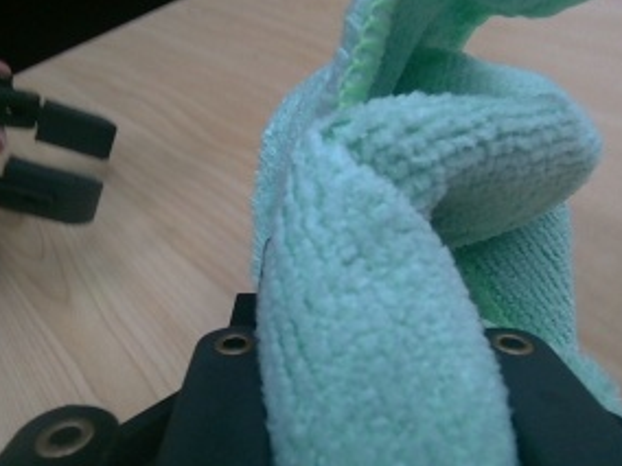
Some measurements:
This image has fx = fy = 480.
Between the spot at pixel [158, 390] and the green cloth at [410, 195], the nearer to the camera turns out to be the green cloth at [410, 195].
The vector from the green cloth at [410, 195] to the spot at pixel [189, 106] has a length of 11.5 inches.
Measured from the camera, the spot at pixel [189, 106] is 13.3 inches away.
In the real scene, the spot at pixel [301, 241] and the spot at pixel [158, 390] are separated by 5.5 inches, point to point.
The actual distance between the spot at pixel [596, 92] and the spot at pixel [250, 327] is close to 10.9 inches.
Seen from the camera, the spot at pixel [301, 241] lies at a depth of 2.9 inches.
